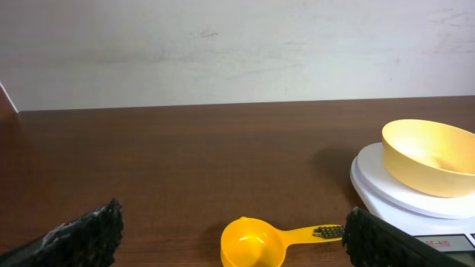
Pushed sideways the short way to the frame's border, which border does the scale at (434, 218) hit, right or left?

right

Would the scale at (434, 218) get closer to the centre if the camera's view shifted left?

no

